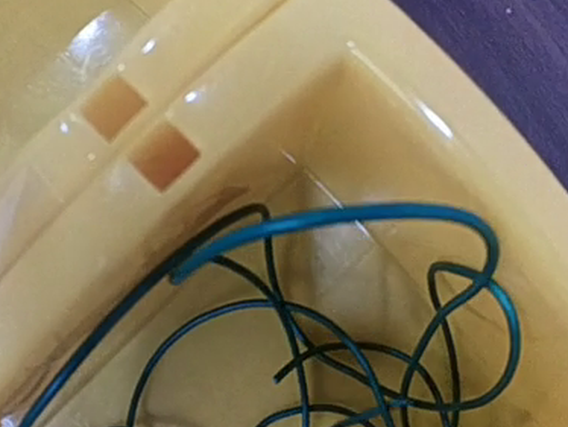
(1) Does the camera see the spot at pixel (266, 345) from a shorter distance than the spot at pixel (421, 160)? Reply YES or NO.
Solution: NO
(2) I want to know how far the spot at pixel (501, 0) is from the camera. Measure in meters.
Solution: 0.147
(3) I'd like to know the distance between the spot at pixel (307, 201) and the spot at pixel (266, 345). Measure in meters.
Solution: 0.039
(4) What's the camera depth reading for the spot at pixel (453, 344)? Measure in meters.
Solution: 0.131
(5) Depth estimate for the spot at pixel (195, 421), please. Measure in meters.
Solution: 0.130
